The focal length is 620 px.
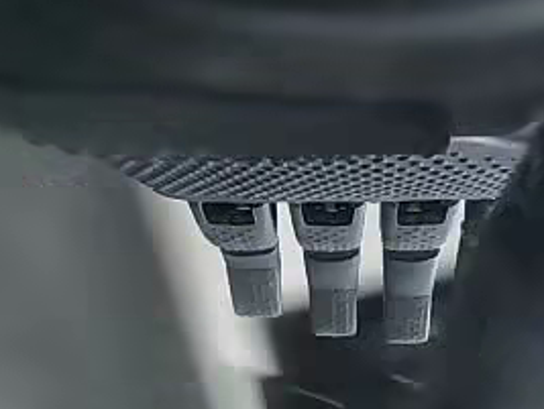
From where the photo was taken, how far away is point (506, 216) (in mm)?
64

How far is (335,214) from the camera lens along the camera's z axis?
14.9 cm

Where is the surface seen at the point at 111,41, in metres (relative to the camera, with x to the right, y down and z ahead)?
(-0.015, -0.016, 0.069)

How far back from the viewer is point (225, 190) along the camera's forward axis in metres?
0.108

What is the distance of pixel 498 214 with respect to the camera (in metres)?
0.065

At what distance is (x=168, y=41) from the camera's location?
0.067m

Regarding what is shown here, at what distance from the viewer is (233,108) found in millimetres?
70

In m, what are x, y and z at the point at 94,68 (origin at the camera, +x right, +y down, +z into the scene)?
(-0.018, -0.014, 0.071)

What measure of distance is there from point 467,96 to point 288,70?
18 mm

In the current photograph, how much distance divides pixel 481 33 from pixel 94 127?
0.044m

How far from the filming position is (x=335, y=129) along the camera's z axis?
0.069 m

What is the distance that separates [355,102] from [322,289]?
118mm

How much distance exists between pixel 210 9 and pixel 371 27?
0.050ft

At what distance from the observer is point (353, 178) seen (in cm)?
10.3

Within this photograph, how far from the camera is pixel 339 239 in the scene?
15.9 centimetres

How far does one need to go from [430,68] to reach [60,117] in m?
0.042

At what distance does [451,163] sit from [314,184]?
0.026 metres

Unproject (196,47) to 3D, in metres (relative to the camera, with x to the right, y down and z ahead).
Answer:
(-0.007, -0.015, 0.067)
